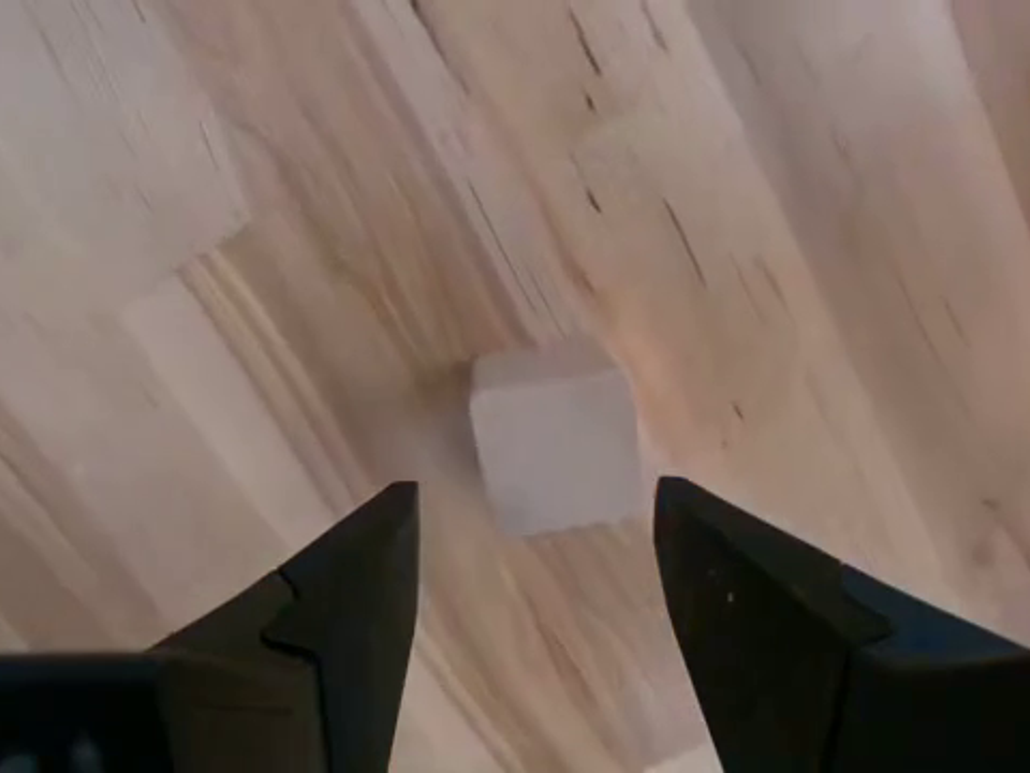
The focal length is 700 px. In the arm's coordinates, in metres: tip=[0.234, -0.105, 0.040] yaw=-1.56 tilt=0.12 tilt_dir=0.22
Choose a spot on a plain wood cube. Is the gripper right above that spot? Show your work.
Plain wood cube: at (554, 436)
Where the gripper would land: (539, 467)
Error right in the image ≈ 0.003 m
Error up in the image ≈ 0.006 m
Image right, in the arm's axes = (cos(yaw), sin(yaw)) = (cos(-1.56), sin(-1.56)) = (0.011, -1.000)
Image up, in the arm's axes = (-sin(yaw), cos(yaw)) = (1.000, 0.011)
Move = error right × image right + error up × image up = 0.003 × (0.011, -1.000) + 0.006 × (1.000, 0.011) = (0.006, -0.003) m
Goal = tip + move = (0.234, -0.105) + (0.006, -0.003) = (0.240, -0.108) m
Distance to move = √(0.006² + (-0.003)²) = 0.007 m
Lined up (within 0.02 m)? 0.007 < 0.02, so yes
